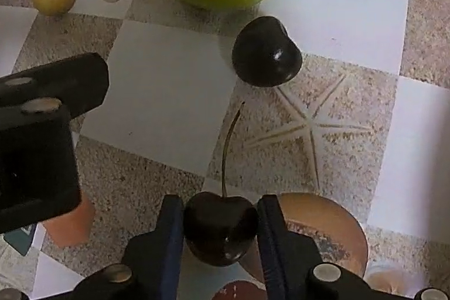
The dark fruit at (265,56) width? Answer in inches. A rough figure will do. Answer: 1 inch
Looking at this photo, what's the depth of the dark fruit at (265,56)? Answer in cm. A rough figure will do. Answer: 13 centimetres
